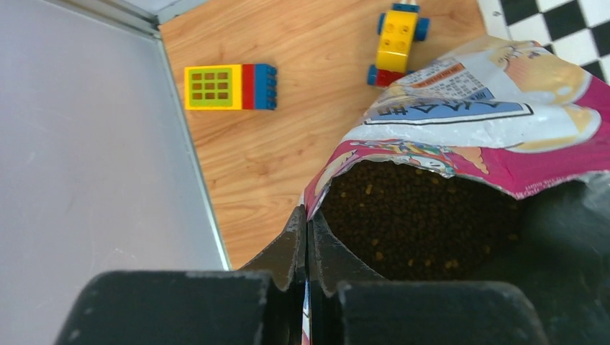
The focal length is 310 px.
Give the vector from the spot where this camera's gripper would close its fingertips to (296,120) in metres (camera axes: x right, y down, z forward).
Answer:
(-0.019, -0.100, 0.316)

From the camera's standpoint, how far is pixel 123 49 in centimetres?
48.2

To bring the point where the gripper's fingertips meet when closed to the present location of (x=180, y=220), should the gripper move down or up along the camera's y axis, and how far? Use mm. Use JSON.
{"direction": "down", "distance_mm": 57}

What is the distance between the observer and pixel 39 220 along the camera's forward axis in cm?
32.9

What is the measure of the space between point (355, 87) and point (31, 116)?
39.0 centimetres

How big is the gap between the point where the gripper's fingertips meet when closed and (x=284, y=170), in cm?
33.6

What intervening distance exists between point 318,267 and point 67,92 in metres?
0.453

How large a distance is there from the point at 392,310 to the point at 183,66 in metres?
0.558

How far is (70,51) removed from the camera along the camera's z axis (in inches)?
15.83

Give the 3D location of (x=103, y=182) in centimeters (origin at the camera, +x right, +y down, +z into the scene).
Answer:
(-27.2, 1.0, 40.6)

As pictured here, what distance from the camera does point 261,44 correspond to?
464 millimetres

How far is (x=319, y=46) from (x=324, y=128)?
11.6cm

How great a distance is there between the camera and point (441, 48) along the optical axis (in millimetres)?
396

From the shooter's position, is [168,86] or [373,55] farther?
[168,86]

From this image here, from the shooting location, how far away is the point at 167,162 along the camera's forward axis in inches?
20.20

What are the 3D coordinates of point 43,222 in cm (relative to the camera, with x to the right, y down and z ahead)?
(-28.9, 5.1, 33.2)

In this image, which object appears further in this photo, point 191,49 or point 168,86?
point 168,86

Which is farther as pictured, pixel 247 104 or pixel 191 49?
pixel 191 49

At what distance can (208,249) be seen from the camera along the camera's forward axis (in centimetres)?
55.6

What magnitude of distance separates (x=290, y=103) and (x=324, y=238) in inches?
15.22

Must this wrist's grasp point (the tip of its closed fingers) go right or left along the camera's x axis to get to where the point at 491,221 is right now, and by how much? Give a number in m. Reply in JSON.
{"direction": "right", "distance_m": 0.228}

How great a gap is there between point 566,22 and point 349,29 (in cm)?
25.3

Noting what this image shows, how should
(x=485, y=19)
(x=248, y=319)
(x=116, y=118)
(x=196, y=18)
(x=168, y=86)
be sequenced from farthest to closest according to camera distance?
(x=168, y=86) > (x=196, y=18) > (x=116, y=118) > (x=485, y=19) > (x=248, y=319)

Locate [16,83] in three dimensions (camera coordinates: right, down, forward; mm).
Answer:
(-322, -101, 338)

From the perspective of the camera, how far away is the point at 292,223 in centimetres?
11.6

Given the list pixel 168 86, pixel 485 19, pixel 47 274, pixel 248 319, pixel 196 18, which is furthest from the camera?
pixel 168 86

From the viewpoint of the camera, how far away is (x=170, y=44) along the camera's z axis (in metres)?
0.509
